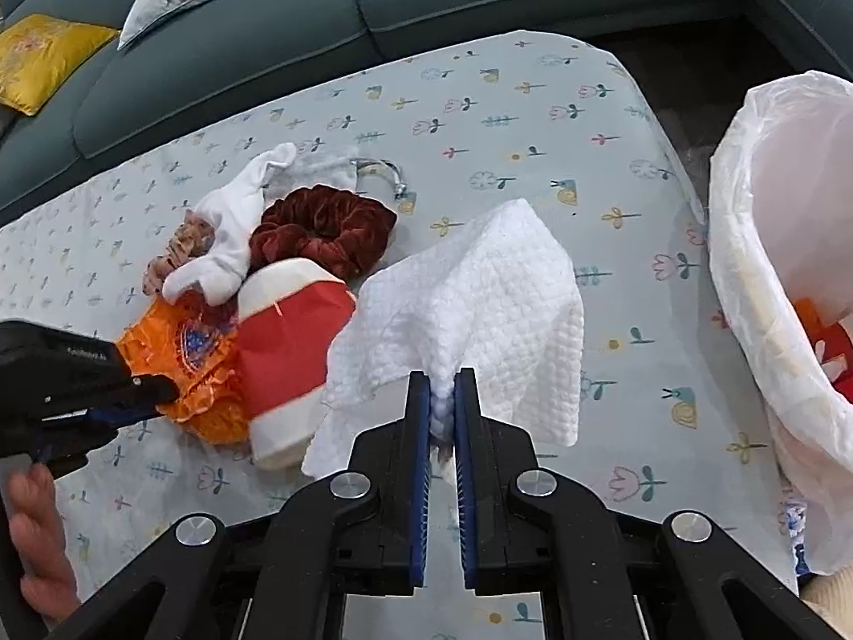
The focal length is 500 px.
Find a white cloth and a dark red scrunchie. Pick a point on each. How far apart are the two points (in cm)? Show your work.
White cloth: at (490, 299), depth ≈ 13.6 cm
Dark red scrunchie: at (330, 227), depth ≈ 28.1 cm
Difference in the image plane ≈ 8.4 cm
Depth difference = 28.1 − 13.6 = 14.5 cm
Straight-line distance = √(difference in the image plane² + depth difference²) = √(8.4² + 14.5²) = 16.8 cm
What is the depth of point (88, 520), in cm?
23.5
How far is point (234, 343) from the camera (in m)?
0.244
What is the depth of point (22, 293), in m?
0.409
